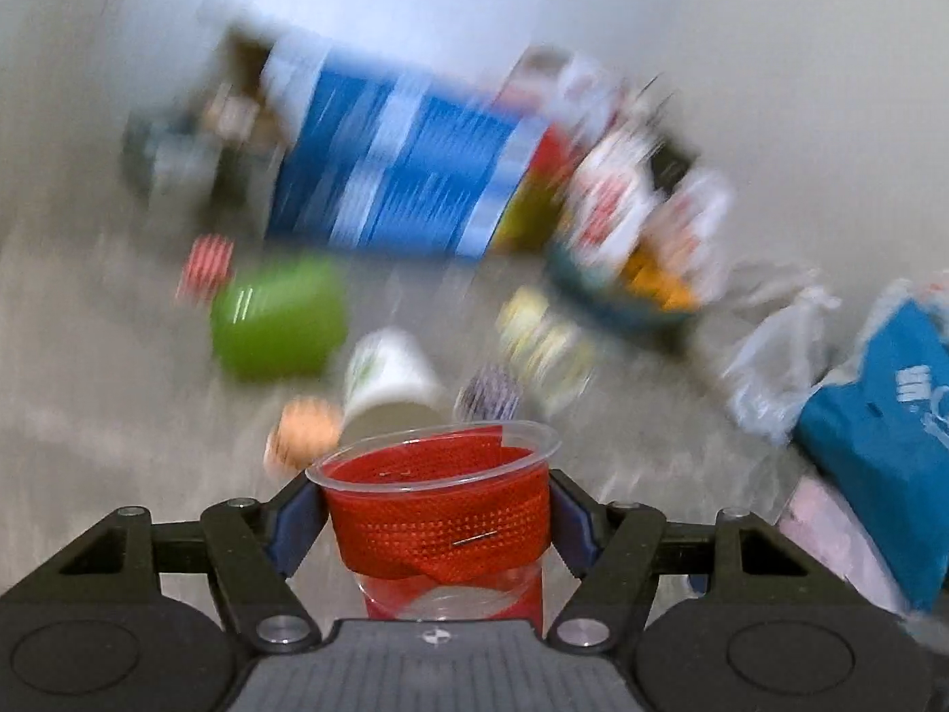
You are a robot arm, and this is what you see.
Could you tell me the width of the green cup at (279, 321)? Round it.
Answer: 4 inches.
